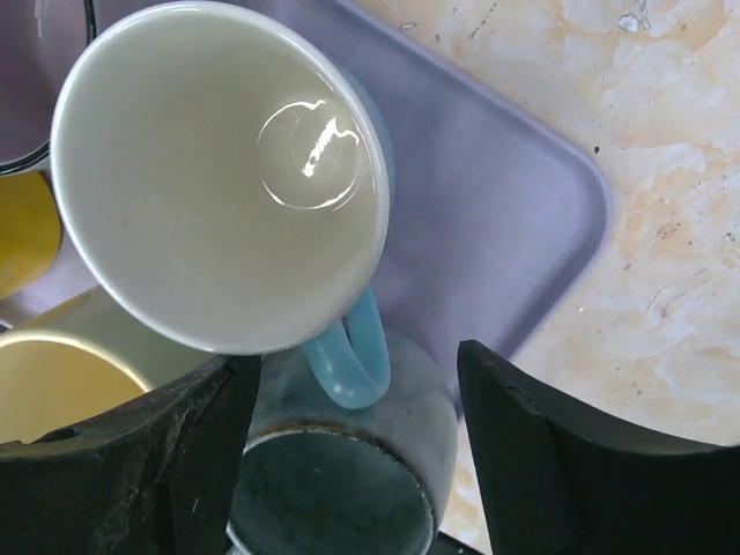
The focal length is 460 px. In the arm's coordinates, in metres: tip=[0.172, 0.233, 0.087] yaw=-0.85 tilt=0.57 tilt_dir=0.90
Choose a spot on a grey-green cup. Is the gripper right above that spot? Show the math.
Grey-green cup: at (335, 486)
Where the gripper would land: (358, 342)
Gap right in the image ≈ -0.016 m
Gap up in the image ≈ -0.095 m
Image right, in the arm's axes = (cos(yaw), sin(yaw)) = (cos(-0.85), sin(-0.85)) = (0.660, -0.751)
Image up, in the arm's axes = (-sin(yaw), cos(yaw)) = (0.751, 0.660)
Move = gap right * image right + gap up * image up = -0.016 * (0.660, -0.751) + (-0.095) * (0.751, 0.660) = (-0.082, -0.051) m
New position = tip + move = (0.172, 0.233) + (-0.082, -0.051) = (0.090, 0.182) m
Length of the move = sqrt((-0.082)^2 + (-0.051)^2) = 0.097 m
Lined up (within 0.02 m)? 0.097 >= 0.02, so no
